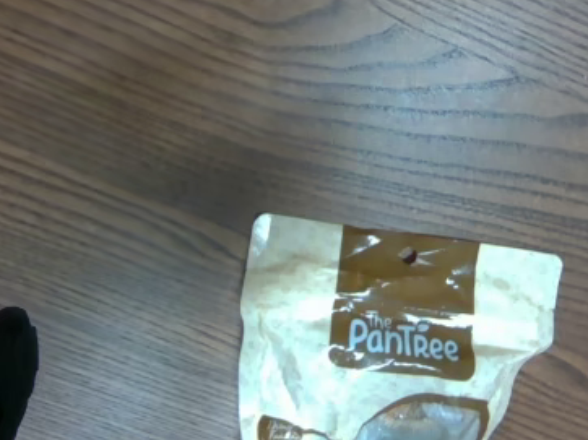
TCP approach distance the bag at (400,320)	13.4 cm.
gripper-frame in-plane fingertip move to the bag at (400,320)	Right 4.9 cm, then down 12.4 cm.
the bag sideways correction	Right 4.9 cm.
